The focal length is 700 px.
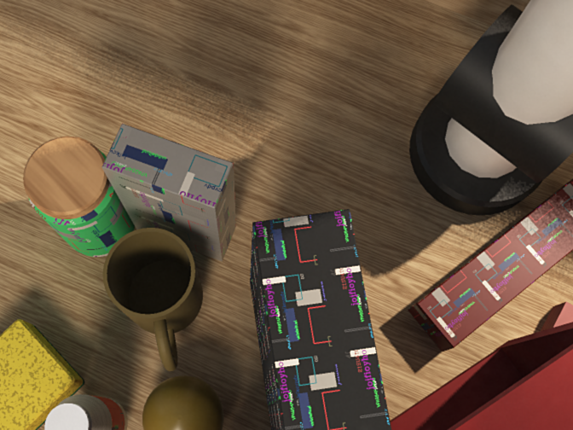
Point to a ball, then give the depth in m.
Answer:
(182, 406), 0.542 m

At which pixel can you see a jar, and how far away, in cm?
[76,194], 51.3 cm

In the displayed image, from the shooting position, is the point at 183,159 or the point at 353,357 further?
the point at 183,159

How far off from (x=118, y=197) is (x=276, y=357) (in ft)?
0.694

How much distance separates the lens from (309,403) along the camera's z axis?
413mm

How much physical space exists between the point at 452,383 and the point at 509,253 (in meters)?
0.123

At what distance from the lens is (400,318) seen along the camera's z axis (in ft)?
2.094

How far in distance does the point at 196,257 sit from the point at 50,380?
16.6 cm

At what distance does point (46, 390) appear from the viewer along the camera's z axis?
0.563 meters

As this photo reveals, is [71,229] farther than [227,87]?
No

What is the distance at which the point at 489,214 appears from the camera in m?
0.665

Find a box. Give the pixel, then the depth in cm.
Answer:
[174,189], 48.0 cm

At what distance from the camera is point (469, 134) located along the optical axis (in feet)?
1.955

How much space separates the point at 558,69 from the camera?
1.434 ft

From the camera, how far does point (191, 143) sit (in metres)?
0.673

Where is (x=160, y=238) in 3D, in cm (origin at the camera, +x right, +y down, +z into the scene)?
(-10.0, 1.9, 55.5)

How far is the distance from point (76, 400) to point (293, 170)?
29.2cm

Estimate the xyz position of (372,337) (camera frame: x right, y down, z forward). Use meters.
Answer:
(0.052, 0.074, 0.426)

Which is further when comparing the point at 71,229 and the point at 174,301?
the point at 174,301

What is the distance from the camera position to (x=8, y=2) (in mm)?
704
